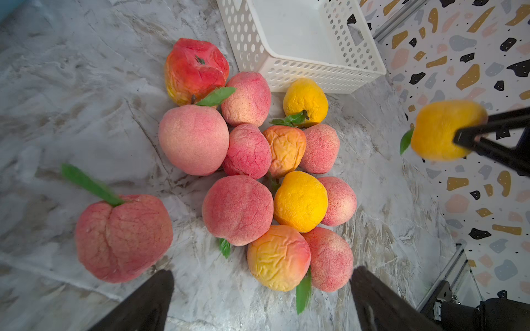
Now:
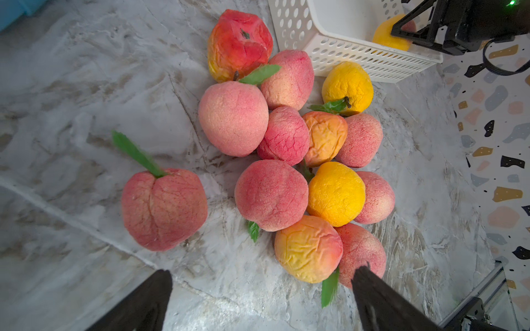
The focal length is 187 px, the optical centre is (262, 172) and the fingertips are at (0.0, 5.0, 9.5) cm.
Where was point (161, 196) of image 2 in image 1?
[118, 225]
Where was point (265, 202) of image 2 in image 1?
[230, 218]
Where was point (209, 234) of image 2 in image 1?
[179, 257]
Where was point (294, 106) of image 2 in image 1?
[255, 123]
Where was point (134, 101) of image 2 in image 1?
[88, 130]
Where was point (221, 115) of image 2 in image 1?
[179, 138]
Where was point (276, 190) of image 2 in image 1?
[240, 205]
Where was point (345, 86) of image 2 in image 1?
[301, 101]
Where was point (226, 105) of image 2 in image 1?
[183, 128]
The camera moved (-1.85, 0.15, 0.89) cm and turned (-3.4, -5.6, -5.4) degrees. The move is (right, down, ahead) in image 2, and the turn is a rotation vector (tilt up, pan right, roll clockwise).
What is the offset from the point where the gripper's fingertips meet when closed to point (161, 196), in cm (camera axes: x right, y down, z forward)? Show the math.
In image 1: (118, 225)
Lens distortion: small
Without the rotation = (118, 225) rotated by (3.4, 5.6, 5.4) degrees = (143, 198)
Disparity in x = 143 - 161 = -18 px
Pixels from centre = 143 - 262 = -119 px
Depth = (focal length * move right - pixels from centre * move ahead) / disparity = (187 * (-1.85) - (-119) * 0.89) / (-18) = (-345.95 - (-105.91)) / (-18) = -240.04 / (-18) = 13.3 cm
Right of the camera = (x - centre x) * depth / focal length = (161 - 262) * 13.3 / 187 = -7.2 cm
Down from the camera = (y - centre y) * depth / focal length = (196 - 172) * 13.3 / 187 = 1.7 cm
Offset = (right, down, depth) - fingertips = (-7.2, 1.7, 13.3) - (0.0, 5.0, 9.5) = (-7.2, -3.3, 3.8) cm
Is that point where the fingertips would close? no
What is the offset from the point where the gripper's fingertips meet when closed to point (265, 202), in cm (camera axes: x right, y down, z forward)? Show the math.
In image 1: (230, 218)
Lens distortion: small
Without the rotation = (230, 218) rotated by (3.4, 5.6, 5.4) degrees = (245, 204)
Disparity in x = 245 - 265 = -20 px
Pixels from centre = 245 - 262 = -17 px
Depth = (focal length * move right - pixels from centre * move ahead) / disparity = (187 * (-1.85) - (-17) * 0.89) / (-20) = (-345.95 - (-15.13)) / (-20) = -330.82 / (-20) = 16.5 cm
Right of the camera = (x - centre x) * depth / focal length = (265 - 262) * 16.5 / 187 = 0.3 cm
Down from the camera = (y - centre y) * depth / focal length = (202 - 172) * 16.5 / 187 = 2.6 cm
Offset = (right, down, depth) - fingertips = (0.3, 2.6, 16.5) - (0.0, 5.0, 9.5) = (0.3, -2.4, 7.0) cm
Is that point where the fingertips would close? no
